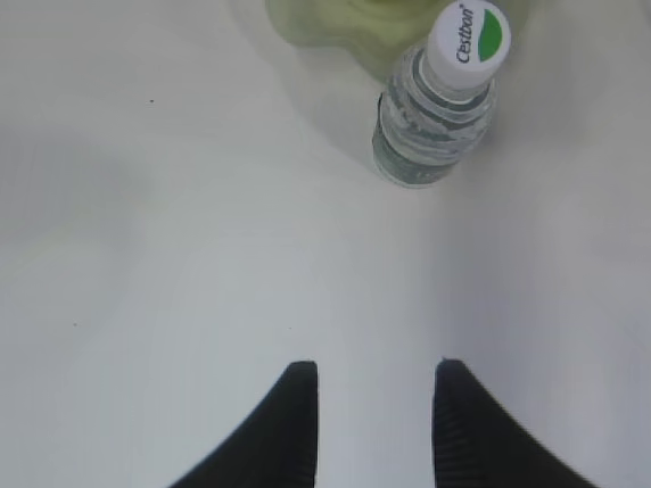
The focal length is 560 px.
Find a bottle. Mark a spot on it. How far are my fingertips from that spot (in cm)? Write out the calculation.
Where the fingertips would meet: at (377, 419), depth ≈ 12.0 cm
Bottle: at (438, 97), depth ≈ 25.5 cm
Ahead = object depth − fingertip depth = 25.5 − 12.0 = 13.5 cm
Right of the fingertips ≈ 3.1 cm
Down from the fingertips ≈ -10.7 cm
Distance = √(ahead² + right² + down²) = √(13.5² + 3.1² + (-10.7)²) = 17.5 cm
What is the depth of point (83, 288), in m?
0.388
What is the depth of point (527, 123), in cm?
40.6
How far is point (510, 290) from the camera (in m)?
0.397
